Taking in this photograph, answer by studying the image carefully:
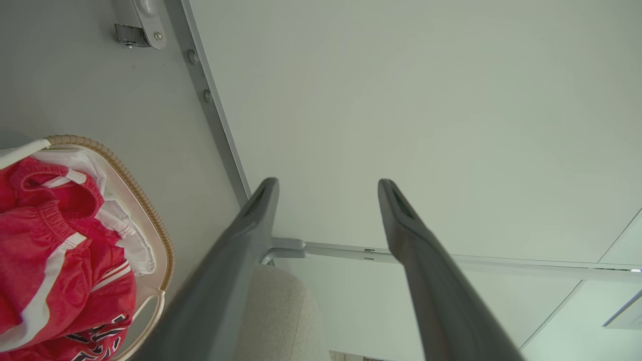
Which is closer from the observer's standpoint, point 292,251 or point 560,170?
point 560,170

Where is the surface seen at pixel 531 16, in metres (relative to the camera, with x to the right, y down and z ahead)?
(0.373, -0.277, 0.411)

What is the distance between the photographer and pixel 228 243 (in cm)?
7.2

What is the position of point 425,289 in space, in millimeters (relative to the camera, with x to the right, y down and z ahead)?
(27, 31, 63)

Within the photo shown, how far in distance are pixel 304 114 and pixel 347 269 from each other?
0.69 meters

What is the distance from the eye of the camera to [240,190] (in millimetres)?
914

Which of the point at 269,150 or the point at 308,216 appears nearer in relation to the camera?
the point at 269,150

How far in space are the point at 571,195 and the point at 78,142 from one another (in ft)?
3.19

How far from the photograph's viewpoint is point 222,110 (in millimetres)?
668

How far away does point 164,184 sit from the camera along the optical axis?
1.893 ft

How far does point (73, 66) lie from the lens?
15.12 inches

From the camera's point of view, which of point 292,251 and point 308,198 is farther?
point 292,251

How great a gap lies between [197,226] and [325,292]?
2.322 feet

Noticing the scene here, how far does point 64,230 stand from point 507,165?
83.2 cm

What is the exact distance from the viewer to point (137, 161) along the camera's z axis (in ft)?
1.66

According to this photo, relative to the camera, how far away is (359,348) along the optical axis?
1448mm

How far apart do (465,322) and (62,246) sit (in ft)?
1.40

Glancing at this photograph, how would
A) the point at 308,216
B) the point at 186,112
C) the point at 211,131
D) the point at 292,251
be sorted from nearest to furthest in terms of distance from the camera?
the point at 186,112
the point at 211,131
the point at 308,216
the point at 292,251

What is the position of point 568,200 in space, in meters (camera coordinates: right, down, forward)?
(0.631, 0.076, 0.596)

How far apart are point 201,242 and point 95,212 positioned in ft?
1.38

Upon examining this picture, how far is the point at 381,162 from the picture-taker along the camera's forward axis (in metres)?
0.67

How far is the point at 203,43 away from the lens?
22.45 inches

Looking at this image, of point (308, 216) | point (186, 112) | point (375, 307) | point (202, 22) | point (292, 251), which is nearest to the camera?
point (202, 22)
